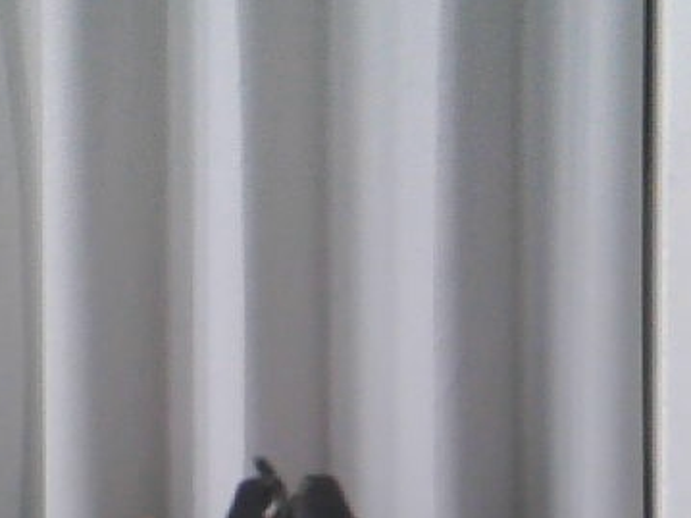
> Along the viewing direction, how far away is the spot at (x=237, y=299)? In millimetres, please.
707
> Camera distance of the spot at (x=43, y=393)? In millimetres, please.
734
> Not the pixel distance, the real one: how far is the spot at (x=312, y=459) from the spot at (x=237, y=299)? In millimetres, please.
137
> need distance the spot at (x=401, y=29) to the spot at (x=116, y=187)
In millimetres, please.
246
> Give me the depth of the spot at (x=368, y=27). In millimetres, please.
710
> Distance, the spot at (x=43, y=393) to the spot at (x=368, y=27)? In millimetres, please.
380
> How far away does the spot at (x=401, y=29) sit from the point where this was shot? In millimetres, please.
699
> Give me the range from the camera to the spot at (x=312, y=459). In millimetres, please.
721
